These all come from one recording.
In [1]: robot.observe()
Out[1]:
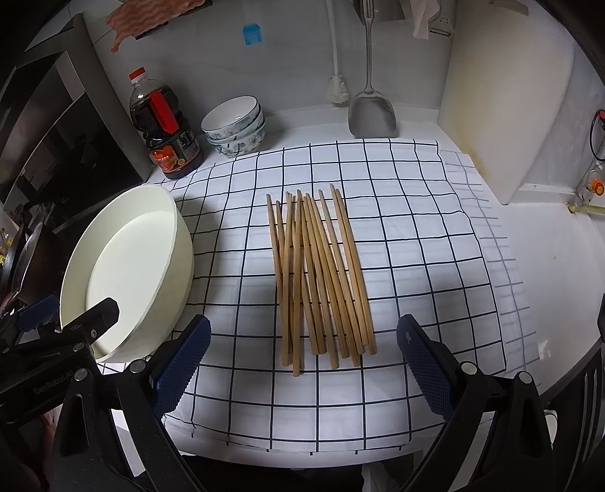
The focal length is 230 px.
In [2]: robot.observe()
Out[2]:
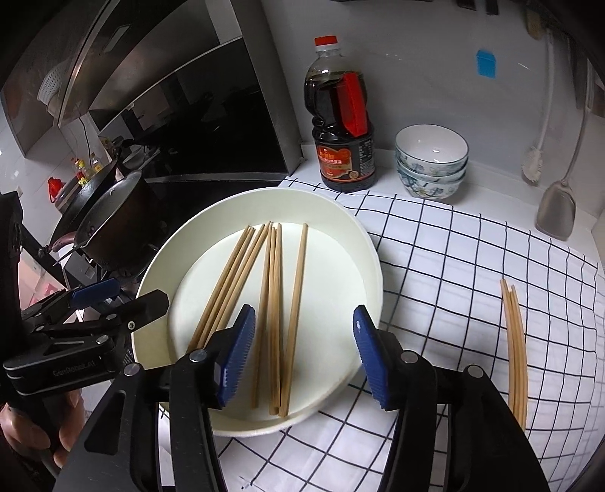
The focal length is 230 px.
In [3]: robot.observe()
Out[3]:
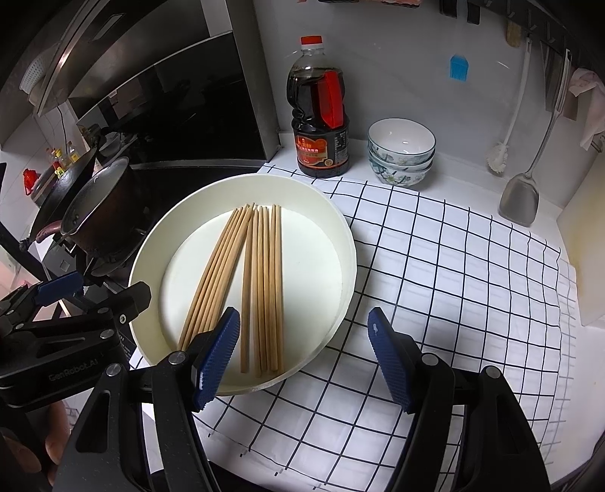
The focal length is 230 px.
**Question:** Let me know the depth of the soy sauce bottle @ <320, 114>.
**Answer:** Around 32.5 centimeters.

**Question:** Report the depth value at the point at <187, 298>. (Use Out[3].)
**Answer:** Depth: 28.9 centimeters.

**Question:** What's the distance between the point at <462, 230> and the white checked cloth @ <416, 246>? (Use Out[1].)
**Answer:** Around 8.4 centimeters, point to point.

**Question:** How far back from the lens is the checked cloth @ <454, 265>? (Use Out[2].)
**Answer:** It's 26.0 centimeters away.

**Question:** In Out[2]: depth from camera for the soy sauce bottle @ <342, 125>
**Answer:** Maybe 30.2 centimeters.

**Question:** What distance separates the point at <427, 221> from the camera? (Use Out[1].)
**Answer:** Around 29.5 centimeters.

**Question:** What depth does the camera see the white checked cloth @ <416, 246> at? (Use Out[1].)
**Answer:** Estimated at 28.3 centimeters.

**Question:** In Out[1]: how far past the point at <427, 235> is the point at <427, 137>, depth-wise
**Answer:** It's 12.0 centimeters deeper.

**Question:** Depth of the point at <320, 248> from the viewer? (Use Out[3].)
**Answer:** The point at <320, 248> sits about 30.6 centimeters away.

